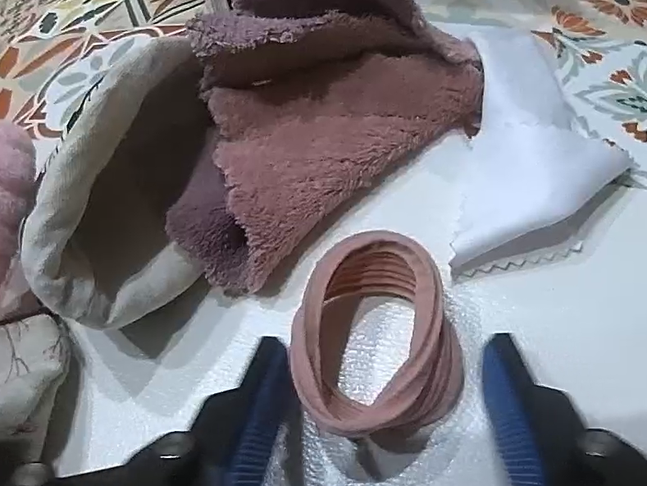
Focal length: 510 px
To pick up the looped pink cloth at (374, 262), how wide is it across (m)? 0.037 meters.
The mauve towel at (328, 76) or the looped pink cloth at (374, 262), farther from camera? The mauve towel.
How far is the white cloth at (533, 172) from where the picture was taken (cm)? 14.2 centimeters.
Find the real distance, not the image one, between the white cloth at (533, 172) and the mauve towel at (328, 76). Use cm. 7.4 centimeters.
